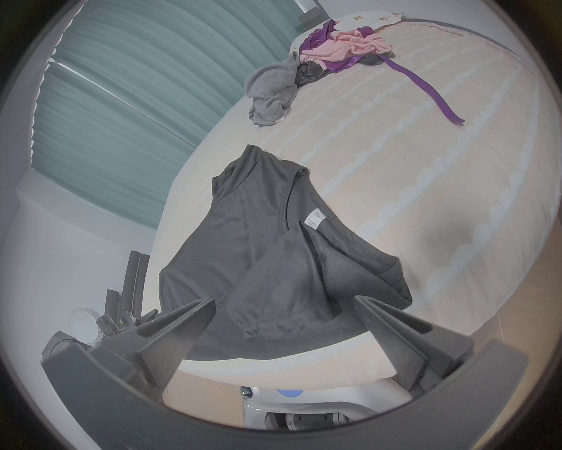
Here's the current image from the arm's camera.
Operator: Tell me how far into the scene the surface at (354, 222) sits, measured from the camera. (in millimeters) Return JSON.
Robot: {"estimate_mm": 149}
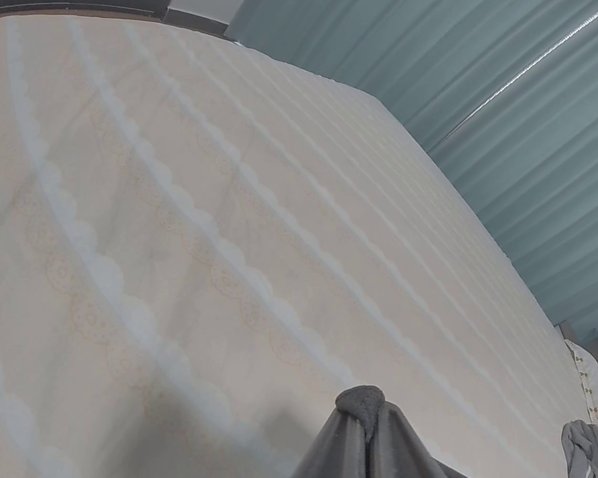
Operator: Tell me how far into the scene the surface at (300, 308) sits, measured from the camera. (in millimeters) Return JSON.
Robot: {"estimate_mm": 202}
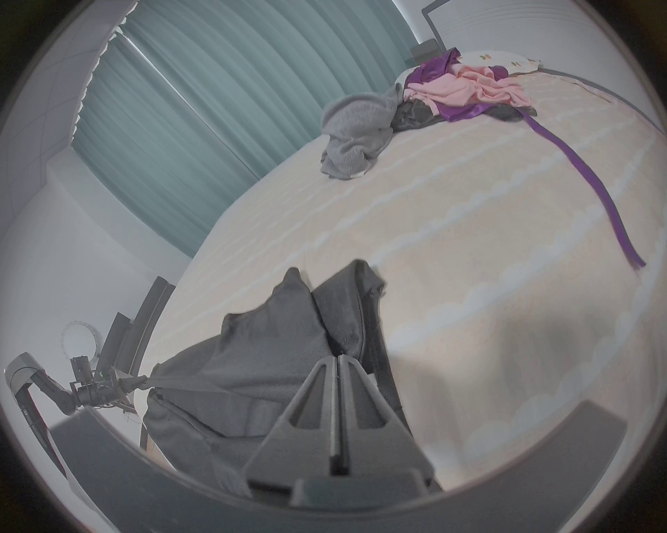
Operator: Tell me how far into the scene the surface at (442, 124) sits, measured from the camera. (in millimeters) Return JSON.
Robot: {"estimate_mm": 253}
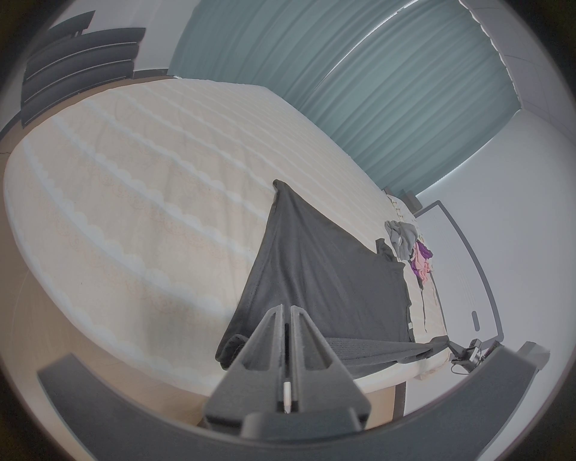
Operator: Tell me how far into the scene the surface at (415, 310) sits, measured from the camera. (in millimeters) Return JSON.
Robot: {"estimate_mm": 490}
